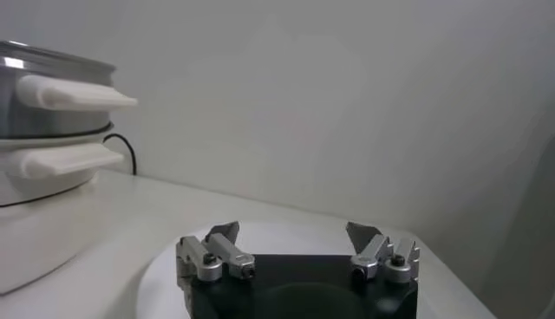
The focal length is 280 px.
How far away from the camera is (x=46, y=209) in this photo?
27.0cm

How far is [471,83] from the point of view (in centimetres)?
56.5

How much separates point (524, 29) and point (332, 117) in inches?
15.62

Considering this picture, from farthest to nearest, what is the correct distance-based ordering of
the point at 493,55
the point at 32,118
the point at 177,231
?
the point at 493,55 > the point at 177,231 > the point at 32,118

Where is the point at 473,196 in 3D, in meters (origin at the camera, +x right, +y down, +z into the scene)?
(0.421, 0.077, 0.613)

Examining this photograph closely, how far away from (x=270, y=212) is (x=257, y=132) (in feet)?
0.56

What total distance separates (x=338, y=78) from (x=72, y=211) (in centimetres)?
48.9

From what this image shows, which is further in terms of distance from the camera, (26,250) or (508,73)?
(508,73)

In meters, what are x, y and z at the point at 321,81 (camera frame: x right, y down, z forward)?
(0.083, -0.162, 0.577)

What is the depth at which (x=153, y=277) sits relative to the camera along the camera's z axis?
287 mm

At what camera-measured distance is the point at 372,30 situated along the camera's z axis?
1.817 feet

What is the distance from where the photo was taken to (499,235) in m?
0.63

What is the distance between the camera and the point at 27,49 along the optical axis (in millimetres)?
218

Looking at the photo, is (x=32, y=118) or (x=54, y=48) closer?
(x=32, y=118)

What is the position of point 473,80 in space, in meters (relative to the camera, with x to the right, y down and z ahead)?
(0.385, -0.161, 0.563)

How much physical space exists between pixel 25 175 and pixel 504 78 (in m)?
0.75

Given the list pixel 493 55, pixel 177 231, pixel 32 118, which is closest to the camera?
pixel 32 118

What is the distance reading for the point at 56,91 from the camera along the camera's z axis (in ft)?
0.72

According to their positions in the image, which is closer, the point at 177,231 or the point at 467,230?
the point at 177,231

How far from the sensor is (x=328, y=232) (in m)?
0.54

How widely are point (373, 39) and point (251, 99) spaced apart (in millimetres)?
269

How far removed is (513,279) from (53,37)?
1.15 m

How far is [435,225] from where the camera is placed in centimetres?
63.0
